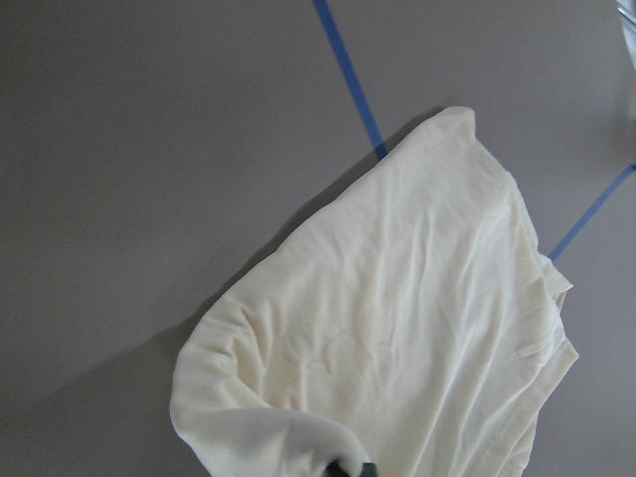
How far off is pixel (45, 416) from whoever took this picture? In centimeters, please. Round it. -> about 21 centimeters
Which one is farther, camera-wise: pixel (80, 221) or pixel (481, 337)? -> pixel (481, 337)
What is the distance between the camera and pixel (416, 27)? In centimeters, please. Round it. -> about 34 centimeters
